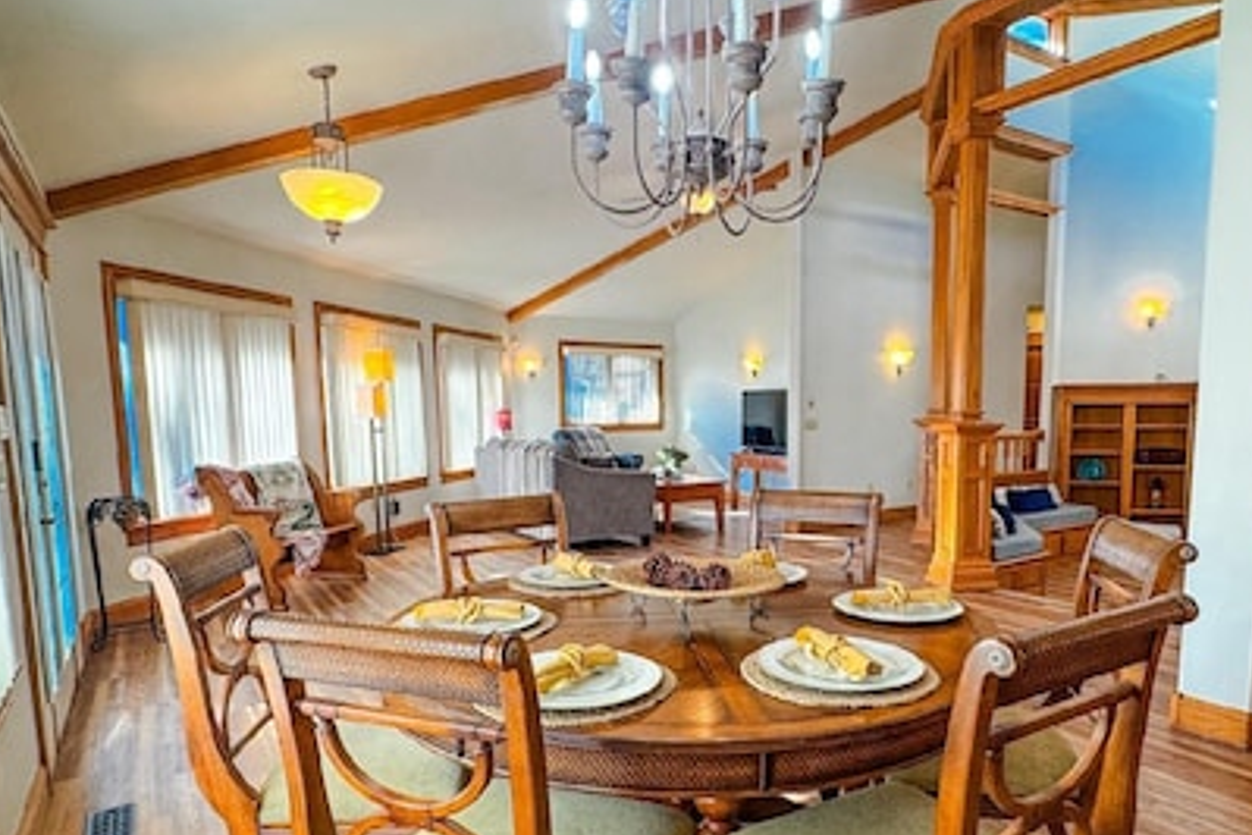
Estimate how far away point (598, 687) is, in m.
1.389
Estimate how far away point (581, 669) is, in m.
1.396
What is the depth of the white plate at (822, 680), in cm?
146.7
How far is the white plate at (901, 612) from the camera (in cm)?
182.8
